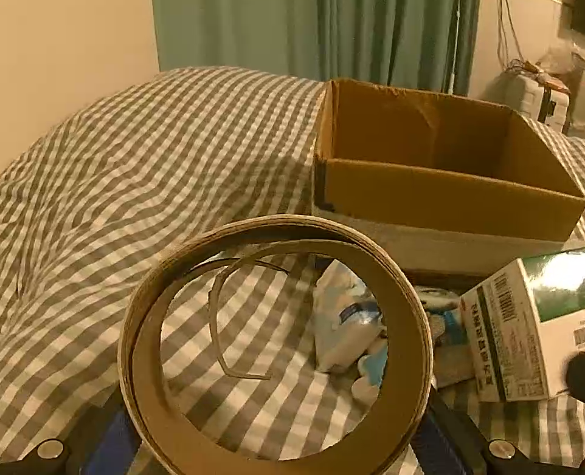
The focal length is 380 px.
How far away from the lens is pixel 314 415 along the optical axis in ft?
0.590

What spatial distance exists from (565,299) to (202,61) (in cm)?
110.0

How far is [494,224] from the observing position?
242 millimetres

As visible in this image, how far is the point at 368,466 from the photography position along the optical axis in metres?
0.089

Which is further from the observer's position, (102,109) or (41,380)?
(102,109)

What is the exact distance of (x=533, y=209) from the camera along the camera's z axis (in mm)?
230

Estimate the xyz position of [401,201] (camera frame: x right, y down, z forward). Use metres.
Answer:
(0.072, -0.024, 0.241)

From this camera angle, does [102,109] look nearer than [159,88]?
Yes

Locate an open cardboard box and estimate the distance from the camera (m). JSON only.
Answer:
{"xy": [447, 200], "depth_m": 0.235}

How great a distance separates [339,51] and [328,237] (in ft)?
7.594

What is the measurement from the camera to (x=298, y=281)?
293 mm

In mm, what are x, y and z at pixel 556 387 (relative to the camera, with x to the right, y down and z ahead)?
(131, 69, 138)

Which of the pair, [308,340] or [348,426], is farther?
[308,340]

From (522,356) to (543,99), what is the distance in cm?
183.2

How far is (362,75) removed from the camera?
2165 mm

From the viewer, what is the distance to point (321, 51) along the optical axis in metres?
2.061

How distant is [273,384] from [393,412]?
10.1 cm

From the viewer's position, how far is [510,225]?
240mm
